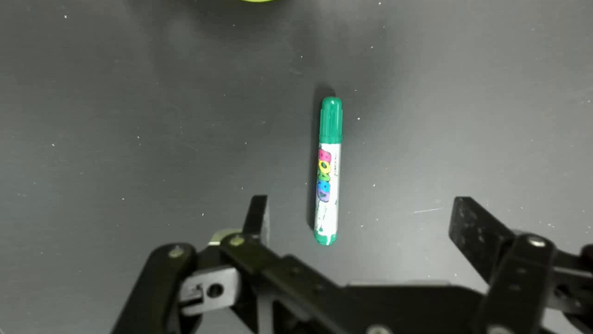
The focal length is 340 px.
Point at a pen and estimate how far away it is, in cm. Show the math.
Position in the image: (330, 122)
Endpoints: (324, 245), (332, 97)
Size in the image = √((332 - 324)² + (245 - 97)²) = 148 px
Physical size ≈ 11.8 cm
Depth = focal length · physical size / size in the image = 340 · 11.8 / 148 = 27.1 cm
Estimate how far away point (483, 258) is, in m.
0.13
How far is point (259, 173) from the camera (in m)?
0.28
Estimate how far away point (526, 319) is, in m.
0.07
